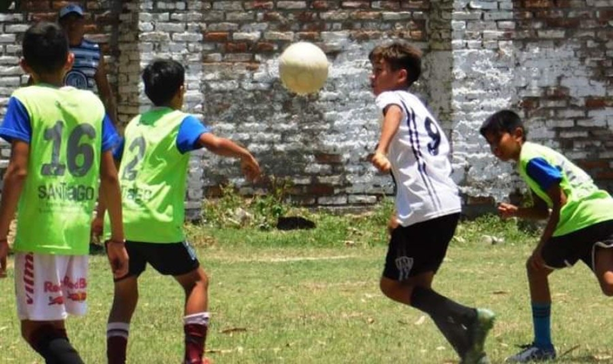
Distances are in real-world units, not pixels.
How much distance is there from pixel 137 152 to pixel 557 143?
15.6 metres

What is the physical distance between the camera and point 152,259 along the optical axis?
1259 centimetres

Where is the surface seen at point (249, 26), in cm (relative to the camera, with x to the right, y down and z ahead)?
(-57, -156, 2673)

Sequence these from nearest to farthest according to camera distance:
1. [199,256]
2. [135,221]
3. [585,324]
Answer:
[135,221] < [585,324] < [199,256]

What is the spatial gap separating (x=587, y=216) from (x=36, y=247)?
418 centimetres

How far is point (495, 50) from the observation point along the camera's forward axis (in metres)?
27.5

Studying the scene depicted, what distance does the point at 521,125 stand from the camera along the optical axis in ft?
45.6

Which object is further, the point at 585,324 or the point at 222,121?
the point at 222,121

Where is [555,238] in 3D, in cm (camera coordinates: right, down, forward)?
(130, 30, 1391)

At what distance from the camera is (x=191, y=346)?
1248 centimetres

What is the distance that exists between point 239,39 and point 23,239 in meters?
16.3

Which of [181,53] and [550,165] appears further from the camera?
[181,53]

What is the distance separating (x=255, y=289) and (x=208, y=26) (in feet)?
24.2

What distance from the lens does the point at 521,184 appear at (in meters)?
27.8

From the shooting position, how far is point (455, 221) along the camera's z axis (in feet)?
42.5

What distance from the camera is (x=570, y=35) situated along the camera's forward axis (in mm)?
27781

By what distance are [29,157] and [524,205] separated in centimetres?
1716

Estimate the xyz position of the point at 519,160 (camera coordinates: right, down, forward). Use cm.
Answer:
(110, -11, 1372)

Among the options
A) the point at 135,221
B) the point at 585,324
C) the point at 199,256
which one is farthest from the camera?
the point at 199,256

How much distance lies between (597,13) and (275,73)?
3.58m

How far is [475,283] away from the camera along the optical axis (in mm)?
20266

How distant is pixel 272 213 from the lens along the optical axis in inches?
1047

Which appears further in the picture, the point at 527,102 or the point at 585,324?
the point at 527,102
